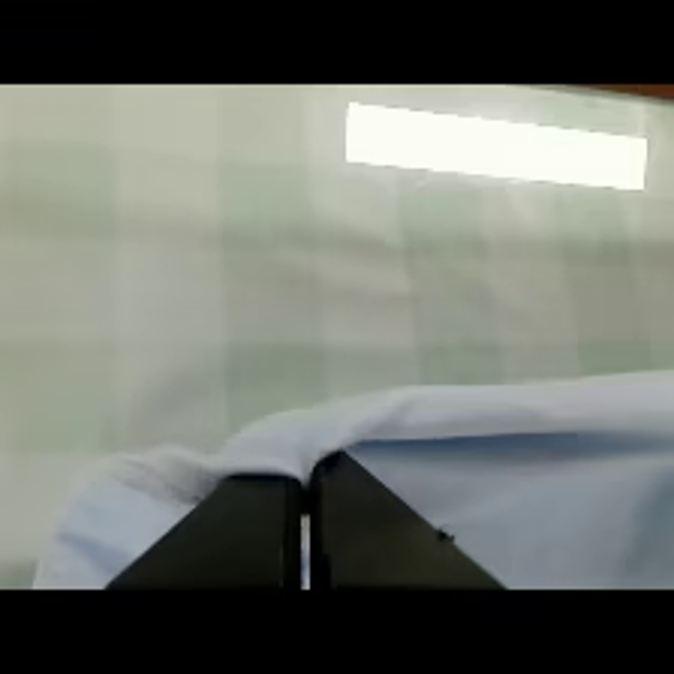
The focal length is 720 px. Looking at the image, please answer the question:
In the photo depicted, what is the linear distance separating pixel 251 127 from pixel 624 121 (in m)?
0.20

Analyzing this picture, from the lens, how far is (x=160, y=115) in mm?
290

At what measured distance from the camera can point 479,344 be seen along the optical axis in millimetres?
303

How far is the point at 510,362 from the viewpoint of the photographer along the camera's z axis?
305 mm

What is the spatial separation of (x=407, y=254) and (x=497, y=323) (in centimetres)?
4.9

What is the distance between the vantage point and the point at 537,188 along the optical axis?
33.7 centimetres

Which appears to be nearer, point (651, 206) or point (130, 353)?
point (130, 353)

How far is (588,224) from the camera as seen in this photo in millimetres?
340

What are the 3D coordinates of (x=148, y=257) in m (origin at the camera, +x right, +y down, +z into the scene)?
(-0.062, -0.034, 0.271)

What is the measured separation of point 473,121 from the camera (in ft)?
1.11

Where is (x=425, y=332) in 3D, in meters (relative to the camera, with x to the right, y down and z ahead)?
(0.046, -0.007, 0.297)

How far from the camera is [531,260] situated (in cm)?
32.4

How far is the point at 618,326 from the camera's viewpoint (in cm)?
32.7

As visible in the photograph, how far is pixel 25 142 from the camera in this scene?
0.27 m

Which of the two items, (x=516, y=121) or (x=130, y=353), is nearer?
(x=130, y=353)

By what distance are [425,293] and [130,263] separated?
120 millimetres

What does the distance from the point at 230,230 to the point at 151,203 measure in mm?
31

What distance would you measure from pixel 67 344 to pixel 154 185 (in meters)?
0.07

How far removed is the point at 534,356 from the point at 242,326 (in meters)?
0.13

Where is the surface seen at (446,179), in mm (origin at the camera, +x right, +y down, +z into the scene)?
(59, -76, 323)
